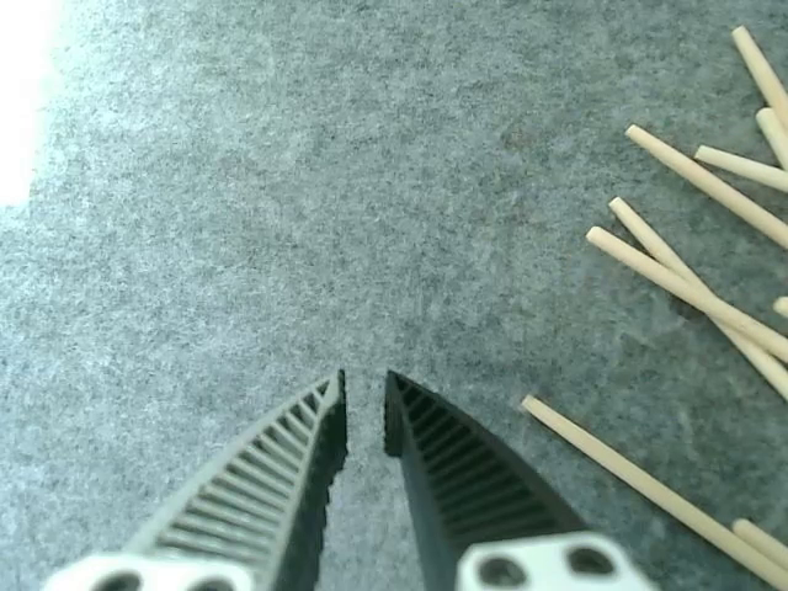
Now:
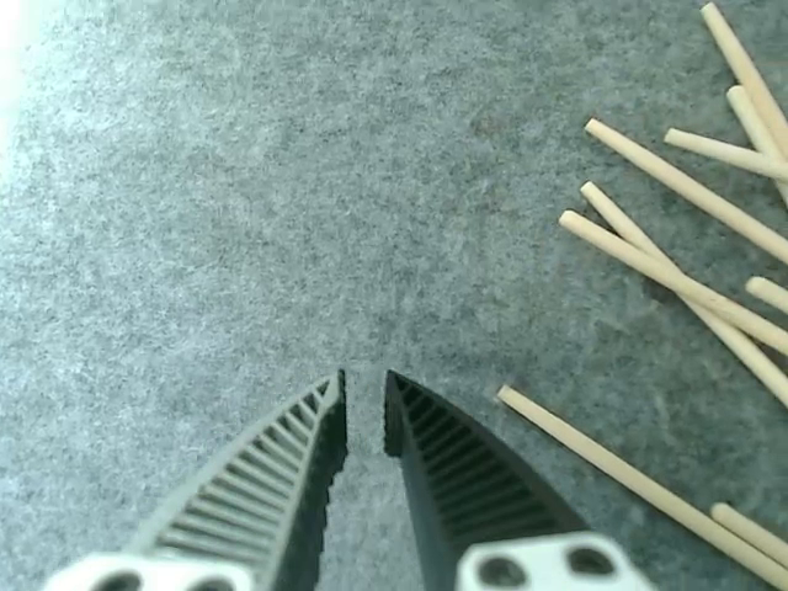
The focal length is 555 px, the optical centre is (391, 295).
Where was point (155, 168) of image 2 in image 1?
[189, 169]
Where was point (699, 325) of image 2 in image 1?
[725, 343]
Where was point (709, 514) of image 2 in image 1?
[731, 528]
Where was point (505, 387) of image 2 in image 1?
[529, 396]
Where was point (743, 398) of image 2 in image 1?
[767, 416]
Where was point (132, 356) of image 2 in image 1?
[160, 351]
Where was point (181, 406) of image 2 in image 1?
[207, 403]
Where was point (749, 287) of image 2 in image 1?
[776, 306]
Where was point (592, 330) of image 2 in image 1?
[618, 343]
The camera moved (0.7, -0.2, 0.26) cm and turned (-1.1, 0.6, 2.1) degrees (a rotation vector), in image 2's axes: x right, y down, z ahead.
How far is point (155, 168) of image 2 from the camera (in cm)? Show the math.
Match in image 1: (189, 169)
Lens distortion: small
Without the rotation = (189, 169) rotated by (1.1, -0.6, -2.1) degrees = (177, 165)
Parallax in x = 177 − 155 = 22 px
Pixels from centre = 177 − 391 = -214 px
Depth = (focal length × move right − pixels from centre × move ahead) / parallax = (555 × 0.7 − (-214) × 0.26) / 22 = (388.5 − (-55.64)) / 22 = 444.14 / 22 = 20.2 cm
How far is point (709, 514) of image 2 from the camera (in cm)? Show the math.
Match in image 1: (731, 528)
Lens distortion: small
Without the rotation = (731, 528) rotated by (1.1, -0.6, -2.1) degrees = (729, 502)
Parallax in x = 729 − 709 = 20 px
Pixels from centre = 729 − 391 = 338 px
Depth = (focal length × move right − pixels from centre × move ahead) / parallax = (555 × 0.7 − 338 × 0.26) / 20 = (388.5 − 87.88) / 20 = 300.62 / 20 = 15.0 cm
